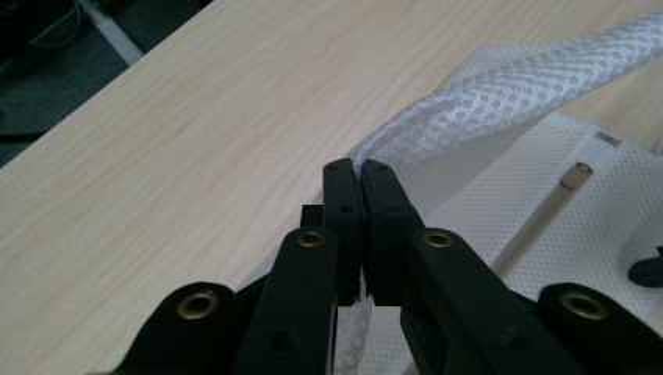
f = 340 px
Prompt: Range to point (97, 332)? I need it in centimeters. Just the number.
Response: 25.7

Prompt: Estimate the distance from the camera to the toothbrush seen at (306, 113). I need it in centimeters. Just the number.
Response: No toothbrush visible.

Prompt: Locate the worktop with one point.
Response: (179, 157)

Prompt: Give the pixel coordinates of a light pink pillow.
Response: Not in frame.

